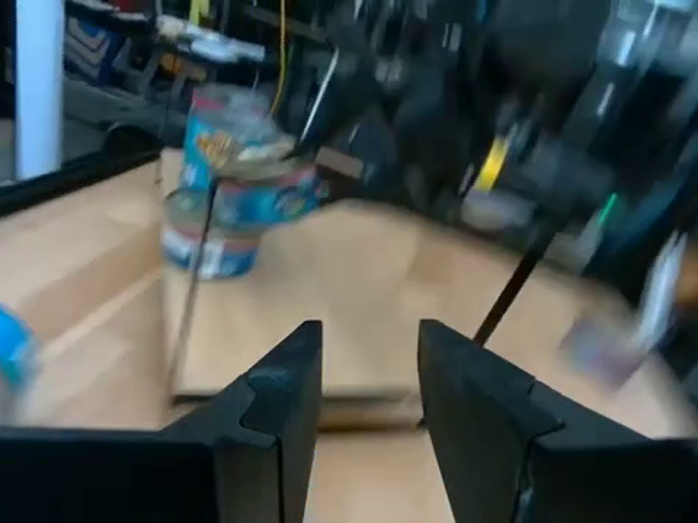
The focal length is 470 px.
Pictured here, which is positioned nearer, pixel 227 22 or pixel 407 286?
pixel 407 286

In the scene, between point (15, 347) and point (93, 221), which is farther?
point (93, 221)

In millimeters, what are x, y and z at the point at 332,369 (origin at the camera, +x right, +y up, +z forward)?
(-12, -76, 331)

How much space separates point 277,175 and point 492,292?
38.5 centimetres

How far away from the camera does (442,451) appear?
8.9 cm

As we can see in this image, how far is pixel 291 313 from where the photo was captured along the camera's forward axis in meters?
0.372

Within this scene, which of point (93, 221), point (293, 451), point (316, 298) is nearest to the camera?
point (293, 451)

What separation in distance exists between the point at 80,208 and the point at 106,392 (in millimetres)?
262

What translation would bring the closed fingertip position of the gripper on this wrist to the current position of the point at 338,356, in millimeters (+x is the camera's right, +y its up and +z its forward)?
(-12, -49, 235)

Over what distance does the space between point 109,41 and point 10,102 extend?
2.904 feet

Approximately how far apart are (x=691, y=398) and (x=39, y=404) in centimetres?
65.7

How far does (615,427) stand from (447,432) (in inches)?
1.20

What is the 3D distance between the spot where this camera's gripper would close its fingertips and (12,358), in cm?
20.9

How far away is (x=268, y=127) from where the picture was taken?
441mm

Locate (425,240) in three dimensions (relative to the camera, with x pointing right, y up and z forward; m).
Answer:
(0.113, 0.031, 0.718)

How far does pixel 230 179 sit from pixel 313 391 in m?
0.279

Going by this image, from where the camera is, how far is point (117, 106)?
3.222m

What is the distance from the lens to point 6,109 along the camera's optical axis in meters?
2.579

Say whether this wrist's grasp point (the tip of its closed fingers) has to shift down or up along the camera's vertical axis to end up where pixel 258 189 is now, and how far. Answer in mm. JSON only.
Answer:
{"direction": "up", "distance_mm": 74}

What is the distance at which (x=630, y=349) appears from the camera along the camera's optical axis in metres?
0.524

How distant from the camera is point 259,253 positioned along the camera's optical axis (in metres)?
0.434

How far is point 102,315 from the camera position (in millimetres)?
360

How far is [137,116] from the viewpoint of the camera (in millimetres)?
3120

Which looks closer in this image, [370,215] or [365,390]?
[365,390]

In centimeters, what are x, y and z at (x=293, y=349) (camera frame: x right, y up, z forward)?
(-1.1, -1.7, 8.8)

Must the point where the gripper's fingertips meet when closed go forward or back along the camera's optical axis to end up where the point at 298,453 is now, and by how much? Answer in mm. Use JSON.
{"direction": "back", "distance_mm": 34}

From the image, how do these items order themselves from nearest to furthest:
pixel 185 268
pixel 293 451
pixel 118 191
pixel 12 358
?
1. pixel 293 451
2. pixel 12 358
3. pixel 185 268
4. pixel 118 191
